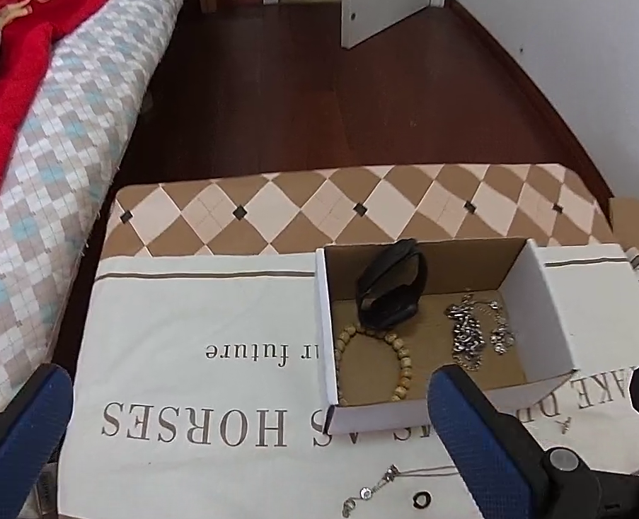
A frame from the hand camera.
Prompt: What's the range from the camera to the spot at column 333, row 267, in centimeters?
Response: 33.6 centimeters

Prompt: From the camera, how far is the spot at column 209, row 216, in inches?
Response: 16.8 inches

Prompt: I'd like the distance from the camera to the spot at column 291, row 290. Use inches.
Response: 14.9 inches

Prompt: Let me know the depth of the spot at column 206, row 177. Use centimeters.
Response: 110.7 centimeters

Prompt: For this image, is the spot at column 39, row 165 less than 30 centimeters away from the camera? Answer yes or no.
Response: No

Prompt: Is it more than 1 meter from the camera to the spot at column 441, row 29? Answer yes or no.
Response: Yes

